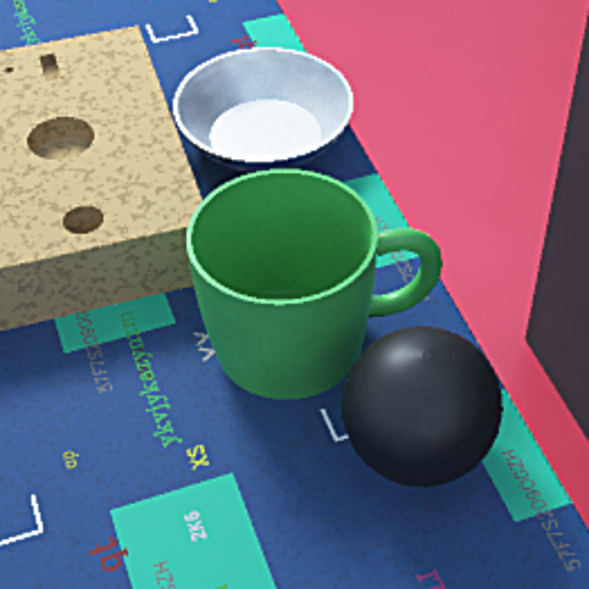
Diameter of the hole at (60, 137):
3.3 centimeters
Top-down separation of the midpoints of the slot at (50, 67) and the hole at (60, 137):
5.9 centimeters
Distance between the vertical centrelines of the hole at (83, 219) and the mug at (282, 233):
10.4 centimeters
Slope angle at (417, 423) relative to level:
50 deg
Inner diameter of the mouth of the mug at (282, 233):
7.7 centimeters
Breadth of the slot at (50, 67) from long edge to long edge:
0.8 centimeters
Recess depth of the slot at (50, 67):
0.8 centimeters
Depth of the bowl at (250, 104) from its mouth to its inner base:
2.2 centimeters
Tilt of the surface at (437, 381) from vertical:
70 deg
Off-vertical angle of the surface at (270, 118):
90 deg
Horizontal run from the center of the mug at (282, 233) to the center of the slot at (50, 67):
20.4 centimeters
